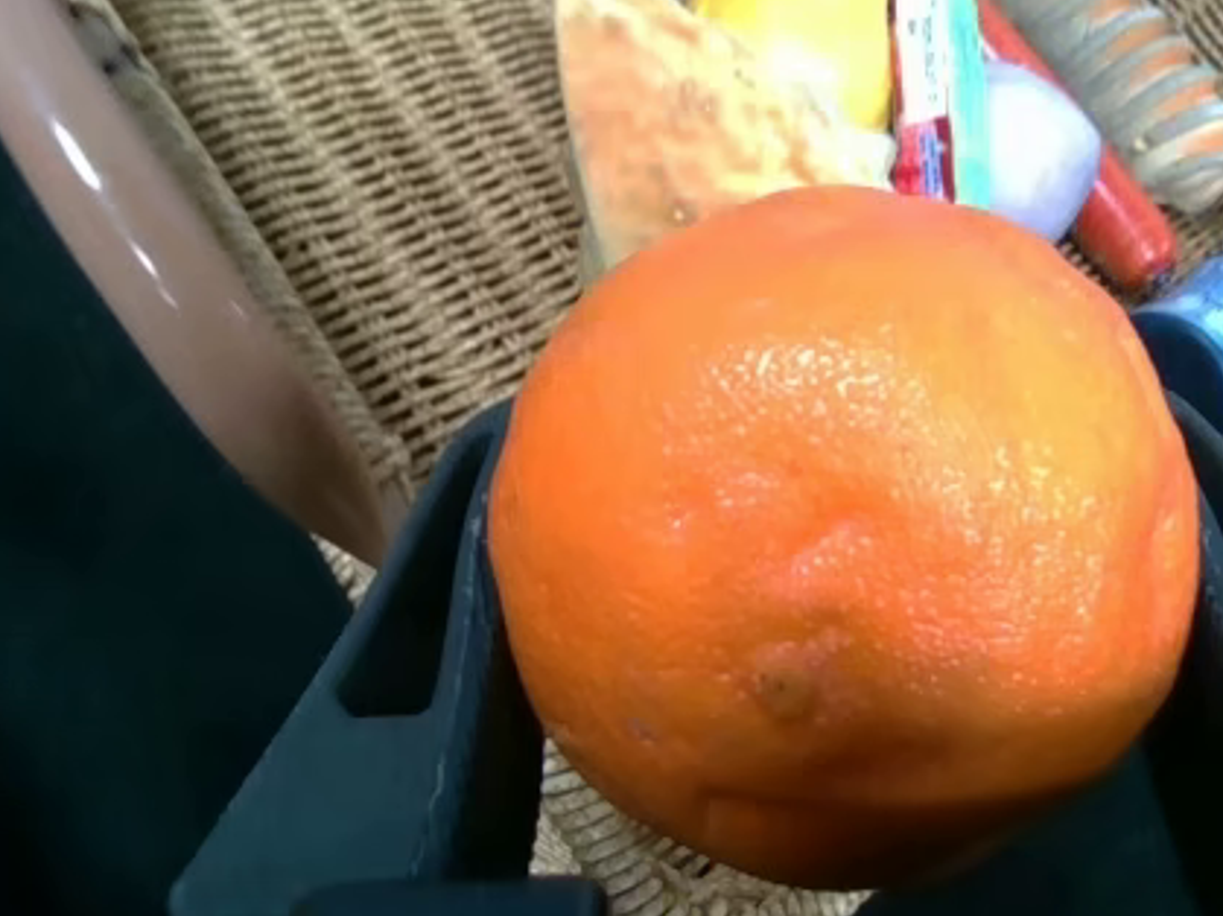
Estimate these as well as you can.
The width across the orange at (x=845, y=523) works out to 6.2 cm.
